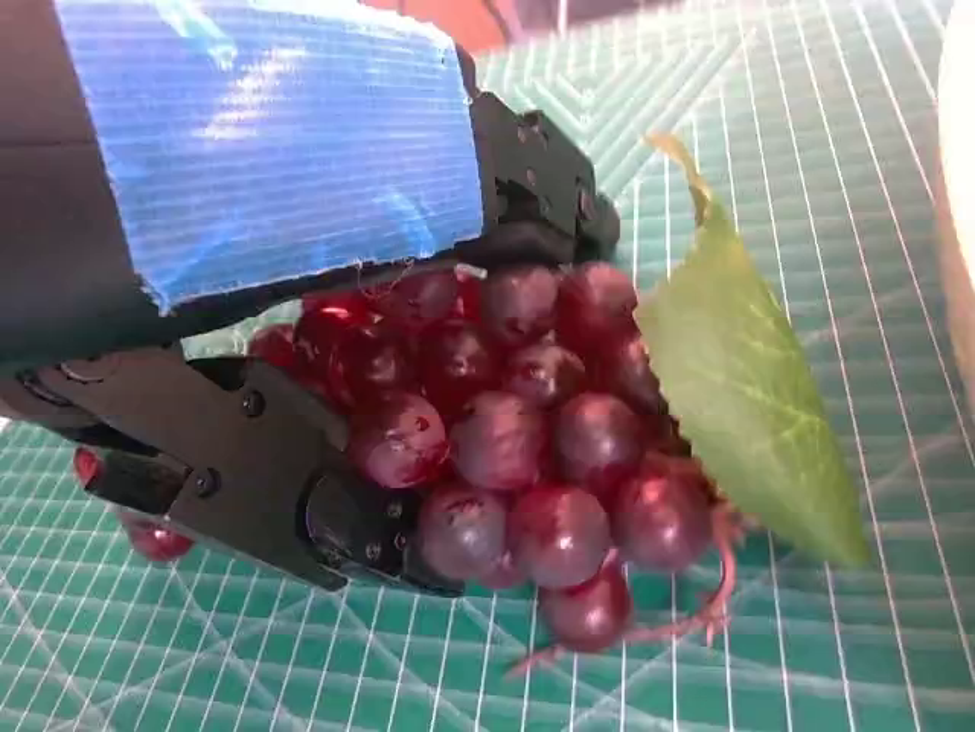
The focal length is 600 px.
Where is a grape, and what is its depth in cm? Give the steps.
Position in the image: (517, 456)
Edges: (498, 391), (498, 490)
Span in pixels = 490 - 391 = 99 px
Physical span ≈ 1.7 cm
Distance from the camera = focal length * physical span / span in pixels = 600 * 1.7 / 99 = 10.3 cm
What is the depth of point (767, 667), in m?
0.111
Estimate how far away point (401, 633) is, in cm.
13.8
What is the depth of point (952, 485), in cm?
11.9
